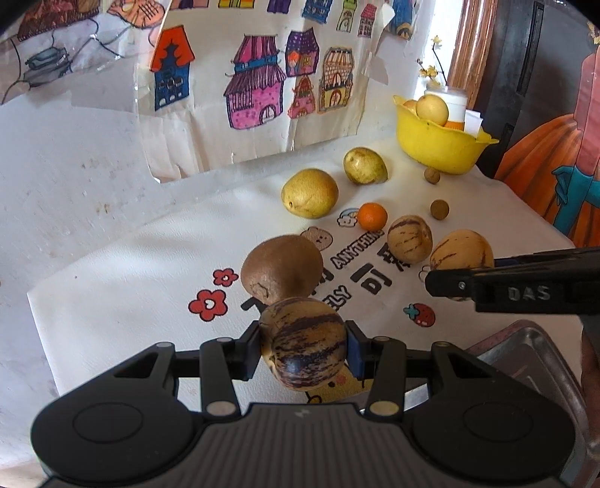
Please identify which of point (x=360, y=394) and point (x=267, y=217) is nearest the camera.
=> Point (x=360, y=394).
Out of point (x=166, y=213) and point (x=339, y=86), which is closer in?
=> Point (x=166, y=213).
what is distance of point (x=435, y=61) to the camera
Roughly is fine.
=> 42 centimetres.
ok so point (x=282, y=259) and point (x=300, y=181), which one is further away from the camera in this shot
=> Point (x=300, y=181).
